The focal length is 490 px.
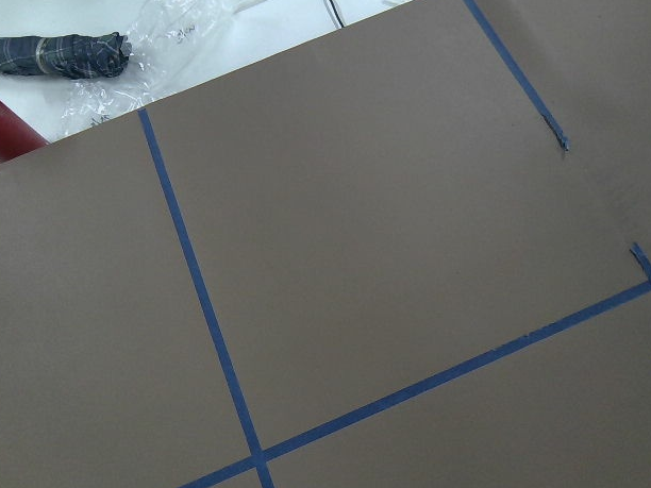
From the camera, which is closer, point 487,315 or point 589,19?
point 487,315

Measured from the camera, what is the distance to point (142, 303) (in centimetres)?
49.1

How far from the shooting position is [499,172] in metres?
0.507

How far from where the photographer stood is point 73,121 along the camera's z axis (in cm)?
67.0

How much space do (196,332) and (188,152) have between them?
197mm

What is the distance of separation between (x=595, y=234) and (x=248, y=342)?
0.351 metres

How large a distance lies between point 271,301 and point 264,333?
0.032 meters

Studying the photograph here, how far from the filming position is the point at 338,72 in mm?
559

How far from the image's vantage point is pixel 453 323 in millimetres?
463

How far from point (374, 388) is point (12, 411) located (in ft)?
1.128

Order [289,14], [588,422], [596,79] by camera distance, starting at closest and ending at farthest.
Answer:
[588,422] < [596,79] < [289,14]

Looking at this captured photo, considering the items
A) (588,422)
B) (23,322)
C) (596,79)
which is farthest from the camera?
(596,79)

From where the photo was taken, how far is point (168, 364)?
18.52 inches

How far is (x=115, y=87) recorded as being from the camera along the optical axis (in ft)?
2.207

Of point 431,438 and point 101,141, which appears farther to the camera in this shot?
point 101,141

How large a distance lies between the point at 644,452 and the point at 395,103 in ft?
1.324

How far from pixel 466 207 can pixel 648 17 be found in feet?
1.038

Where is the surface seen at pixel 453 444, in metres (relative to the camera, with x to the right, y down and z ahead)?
(0.112, 0.175, 0.431)

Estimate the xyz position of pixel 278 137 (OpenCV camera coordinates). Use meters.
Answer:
(-0.052, -0.116, 0.539)

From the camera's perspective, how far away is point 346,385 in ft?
1.487

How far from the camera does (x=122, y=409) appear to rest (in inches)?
18.11

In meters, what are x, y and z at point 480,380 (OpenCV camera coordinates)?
(0.140, 0.123, 0.446)

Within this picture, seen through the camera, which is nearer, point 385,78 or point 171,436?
point 171,436
